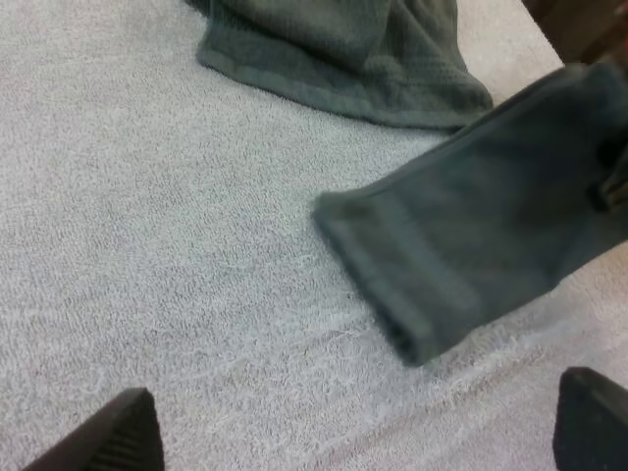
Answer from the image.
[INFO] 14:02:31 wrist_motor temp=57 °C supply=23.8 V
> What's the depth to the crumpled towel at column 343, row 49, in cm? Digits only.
47.1
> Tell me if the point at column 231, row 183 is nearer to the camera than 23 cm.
no
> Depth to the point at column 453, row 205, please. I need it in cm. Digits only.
45.4
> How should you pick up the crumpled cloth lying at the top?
I should pinch a loose edge or fold gently and lift slowly so that I don't drag the pale fabric underneath along with it.
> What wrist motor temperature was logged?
The logged wrist motor temperature was 57 °C.
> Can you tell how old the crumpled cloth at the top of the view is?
No, I can't tell its age from this photo.
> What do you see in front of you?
I see a pale, textured fabric surface with a crumpled grey-green cloth at the top, a blurry piece of dark grey-green material reaching in from the right, and dark gripper tips at the bottom corners.
